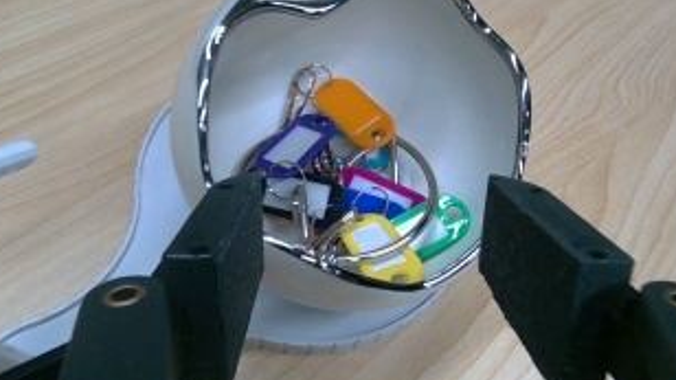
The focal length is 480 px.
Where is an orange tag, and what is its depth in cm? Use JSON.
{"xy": [363, 121], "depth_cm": 22.1}
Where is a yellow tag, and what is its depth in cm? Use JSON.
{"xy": [367, 233], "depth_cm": 17.7}
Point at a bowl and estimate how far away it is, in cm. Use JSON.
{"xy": [402, 38], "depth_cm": 21.7}
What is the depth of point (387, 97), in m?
0.23
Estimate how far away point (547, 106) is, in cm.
29.8
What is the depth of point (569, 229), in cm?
7.9
